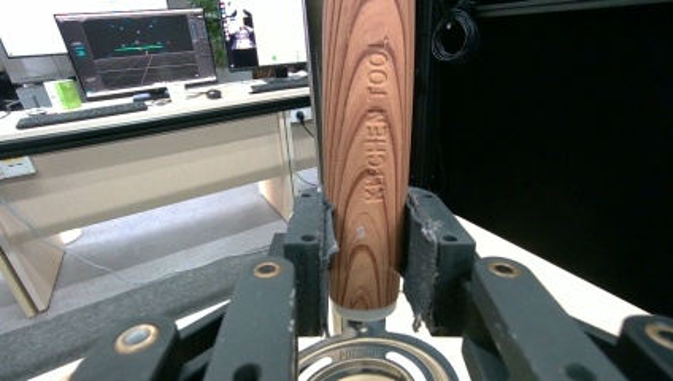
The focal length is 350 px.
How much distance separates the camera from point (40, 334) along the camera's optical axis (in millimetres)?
1611

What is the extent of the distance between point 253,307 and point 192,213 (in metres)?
2.876

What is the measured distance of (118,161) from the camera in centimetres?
166.9

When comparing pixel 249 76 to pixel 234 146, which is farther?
pixel 249 76

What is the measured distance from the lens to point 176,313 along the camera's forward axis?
169.8 centimetres

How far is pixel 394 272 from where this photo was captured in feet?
0.348

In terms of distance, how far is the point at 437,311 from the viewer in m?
0.082

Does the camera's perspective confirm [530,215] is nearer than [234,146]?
Yes

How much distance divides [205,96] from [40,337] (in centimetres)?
142.8

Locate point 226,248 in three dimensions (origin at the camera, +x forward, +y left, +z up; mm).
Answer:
(2228, 715, -373)

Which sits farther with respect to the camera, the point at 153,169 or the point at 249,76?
the point at 249,76

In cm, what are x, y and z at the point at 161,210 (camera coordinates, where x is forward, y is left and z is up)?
(277.1, 141.7, -15.7)

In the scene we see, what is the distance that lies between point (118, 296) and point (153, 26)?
5.134 feet

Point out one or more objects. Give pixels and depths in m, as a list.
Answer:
- wooden utensil handle [365, 151]: 0.093 m

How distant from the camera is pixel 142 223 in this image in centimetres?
259.8

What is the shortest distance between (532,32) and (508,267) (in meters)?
1.148

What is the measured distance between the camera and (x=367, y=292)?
104mm

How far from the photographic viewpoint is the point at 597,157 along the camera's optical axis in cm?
89.9
